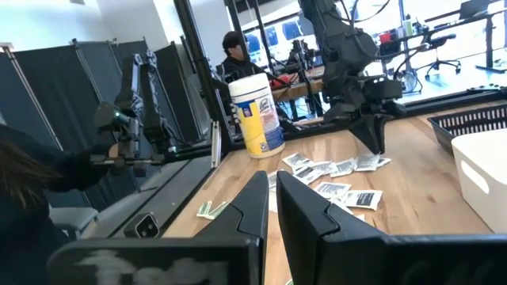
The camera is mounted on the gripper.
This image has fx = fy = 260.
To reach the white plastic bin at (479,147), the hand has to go right.
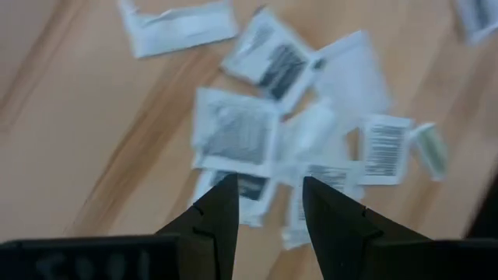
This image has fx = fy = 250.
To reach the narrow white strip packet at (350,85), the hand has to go right.
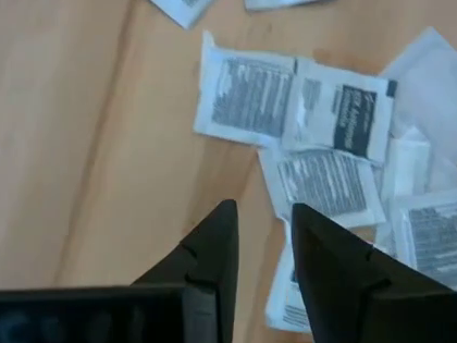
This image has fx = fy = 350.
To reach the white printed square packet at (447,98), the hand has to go right.
